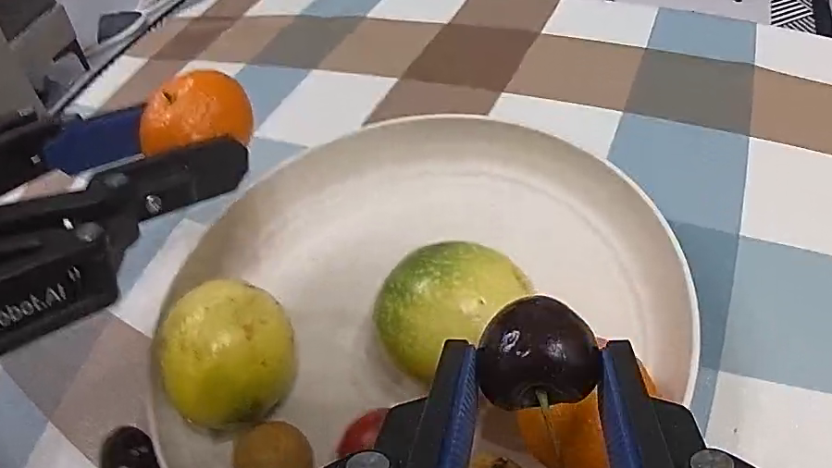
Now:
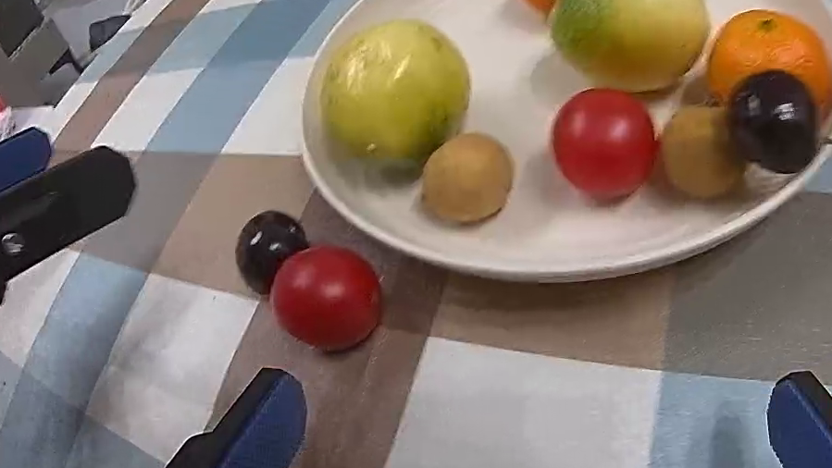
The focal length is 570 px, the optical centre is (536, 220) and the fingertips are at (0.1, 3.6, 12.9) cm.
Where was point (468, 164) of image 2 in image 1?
out of view
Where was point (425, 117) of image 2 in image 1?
[233, 404]
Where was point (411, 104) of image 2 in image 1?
[219, 391]
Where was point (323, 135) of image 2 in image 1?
[160, 382]
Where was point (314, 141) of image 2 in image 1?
[155, 381]
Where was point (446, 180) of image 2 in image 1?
[247, 464]
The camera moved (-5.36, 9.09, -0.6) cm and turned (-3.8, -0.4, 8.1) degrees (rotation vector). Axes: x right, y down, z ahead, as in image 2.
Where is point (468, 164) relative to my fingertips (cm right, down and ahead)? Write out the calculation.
Same point in image 1: out of view, so can't triangulate
Estimated depth ≈ 16.5 cm
Right of the camera = (x - centre x) · depth / focal length = (468 - 536) · 16.5 / 570 = -2.0 cm
Down from the camera = (y - centre y) · depth / focal length = (164 - 220) · 16.5 / 570 = -1.6 cm
From the fingertips = (right, down, depth) - fingertips = (-2.0, -1.6, 16.5) - (0.1, 3.6, 12.9) = (-2.1, -5.2, 3.6) cm
If I closed now, would that point be between the fingertips? no
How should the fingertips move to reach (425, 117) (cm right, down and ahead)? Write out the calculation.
Same point in image 1: (233, 404)
Lens distortion: too large to triangulate
Estimated depth ≈ 17.9 cm
Right of the camera = (x - centre x) · depth / focal length = (425 - 536) · 17.9 / 570 = -3.5 cm
Down from the camera = (y - centre y) · depth / focal length = (117 - 220) · 17.9 / 570 = -3.2 cm
From the fingertips = (right, down, depth) - fingertips = (-3.5, -3.2, 17.9) - (0.1, 3.6, 12.9) = (-3.6, -6.8, 5.0) cm
If I closed now, would that point be between the fingertips? no
